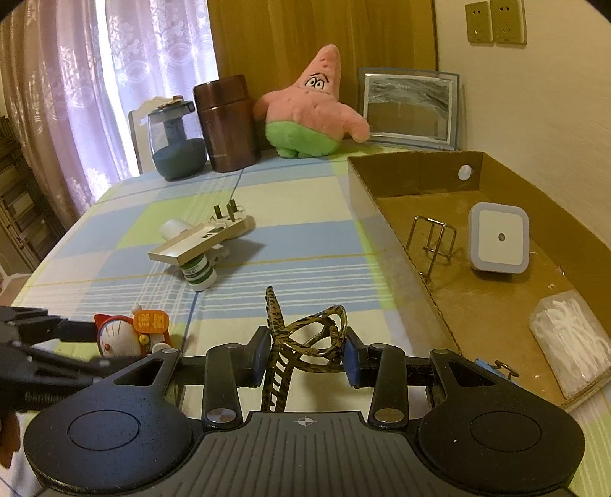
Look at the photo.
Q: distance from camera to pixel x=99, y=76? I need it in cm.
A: 101.9 centimetres
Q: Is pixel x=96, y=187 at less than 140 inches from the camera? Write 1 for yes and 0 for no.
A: 1
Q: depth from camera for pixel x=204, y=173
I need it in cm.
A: 56.9 centimetres
